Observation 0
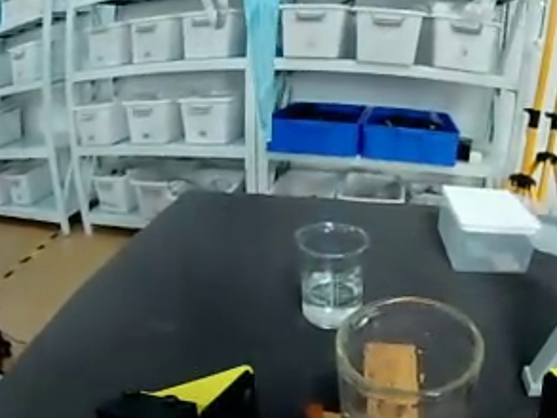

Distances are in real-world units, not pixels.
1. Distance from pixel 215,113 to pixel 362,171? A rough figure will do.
about 84 centimeters
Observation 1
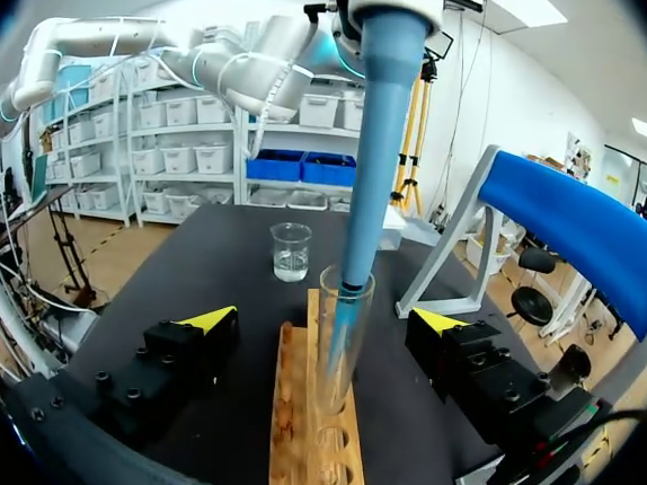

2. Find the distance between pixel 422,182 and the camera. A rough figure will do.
about 233 centimeters
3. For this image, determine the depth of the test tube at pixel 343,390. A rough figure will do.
about 12 centimeters
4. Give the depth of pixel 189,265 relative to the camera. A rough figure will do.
about 40 centimeters
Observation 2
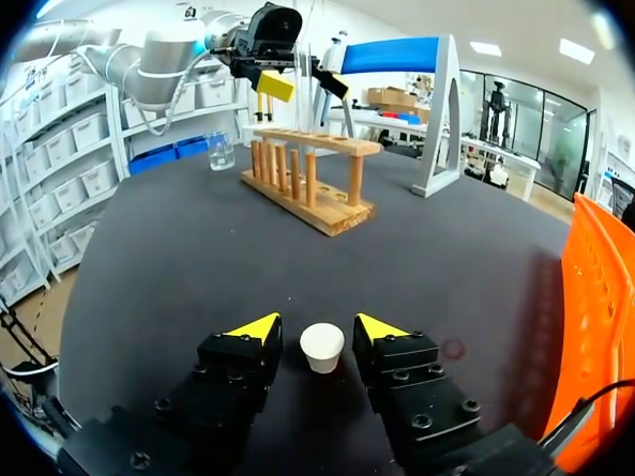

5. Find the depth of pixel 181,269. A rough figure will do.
about 18 centimeters
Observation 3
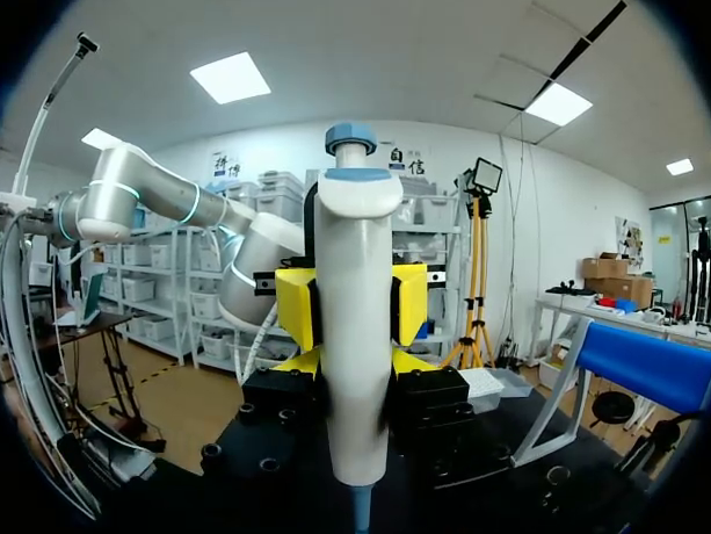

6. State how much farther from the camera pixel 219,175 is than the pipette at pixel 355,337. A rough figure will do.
about 230 centimeters
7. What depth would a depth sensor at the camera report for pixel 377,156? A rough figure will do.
about 229 centimeters
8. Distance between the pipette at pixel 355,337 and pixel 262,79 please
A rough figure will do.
about 231 centimeters
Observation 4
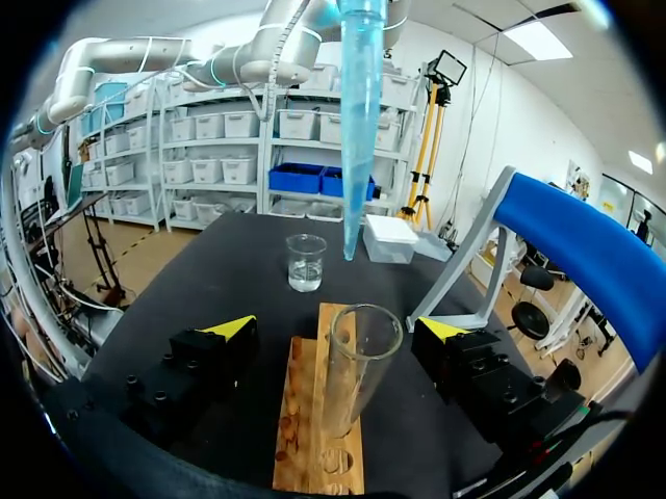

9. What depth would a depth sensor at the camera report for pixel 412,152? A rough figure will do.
about 156 centimeters
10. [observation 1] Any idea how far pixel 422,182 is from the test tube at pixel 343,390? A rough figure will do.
about 255 centimeters
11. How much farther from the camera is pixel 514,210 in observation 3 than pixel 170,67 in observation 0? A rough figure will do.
40 centimeters
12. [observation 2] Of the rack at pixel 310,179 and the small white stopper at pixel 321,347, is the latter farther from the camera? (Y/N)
N
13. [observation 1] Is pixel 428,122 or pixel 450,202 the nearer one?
pixel 428,122
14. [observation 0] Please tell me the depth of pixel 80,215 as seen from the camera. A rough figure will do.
about 262 centimeters
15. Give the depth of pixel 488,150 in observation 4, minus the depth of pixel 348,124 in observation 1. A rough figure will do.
49 centimeters
